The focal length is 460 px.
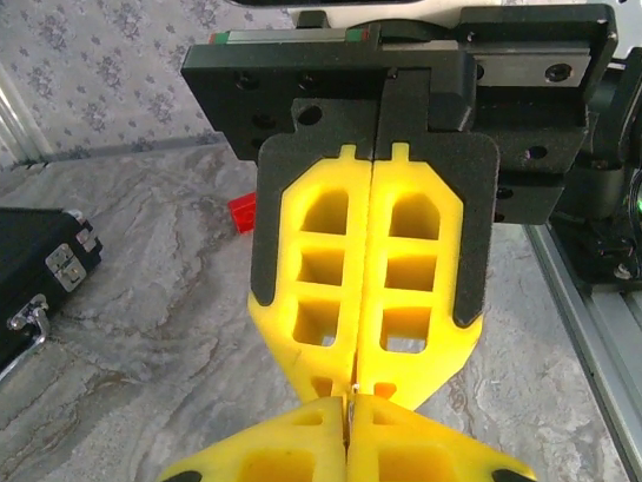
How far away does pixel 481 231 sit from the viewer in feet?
0.31

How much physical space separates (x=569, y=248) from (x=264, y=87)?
1.158 feet

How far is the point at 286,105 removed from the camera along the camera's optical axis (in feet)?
0.39

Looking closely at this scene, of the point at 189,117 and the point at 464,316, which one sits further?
the point at 189,117

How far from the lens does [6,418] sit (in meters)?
0.35

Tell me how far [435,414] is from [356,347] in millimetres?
231

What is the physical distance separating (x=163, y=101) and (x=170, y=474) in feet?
2.46

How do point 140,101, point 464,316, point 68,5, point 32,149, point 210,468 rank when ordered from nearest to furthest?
1. point 210,468
2. point 464,316
3. point 68,5
4. point 140,101
5. point 32,149

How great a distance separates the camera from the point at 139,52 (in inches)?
27.13

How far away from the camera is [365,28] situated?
11.5 centimetres

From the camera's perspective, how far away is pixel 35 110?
2.509 ft

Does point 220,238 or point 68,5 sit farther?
point 68,5

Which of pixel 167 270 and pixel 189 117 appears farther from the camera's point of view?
pixel 189 117

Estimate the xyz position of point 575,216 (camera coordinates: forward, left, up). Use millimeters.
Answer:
(398, -224, 22)

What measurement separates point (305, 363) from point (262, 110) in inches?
2.61

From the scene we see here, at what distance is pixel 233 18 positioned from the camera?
2.112 feet

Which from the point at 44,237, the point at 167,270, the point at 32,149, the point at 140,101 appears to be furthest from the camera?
the point at 32,149

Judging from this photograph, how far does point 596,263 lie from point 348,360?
1.132ft

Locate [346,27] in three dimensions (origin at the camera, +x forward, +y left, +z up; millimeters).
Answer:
(119, -7, 54)

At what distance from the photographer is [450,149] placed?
9.7 centimetres

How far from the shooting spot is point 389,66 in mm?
103

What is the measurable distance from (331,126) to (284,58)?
21mm

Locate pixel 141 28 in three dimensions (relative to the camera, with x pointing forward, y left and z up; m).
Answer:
(0.667, 0.254, 0.301)
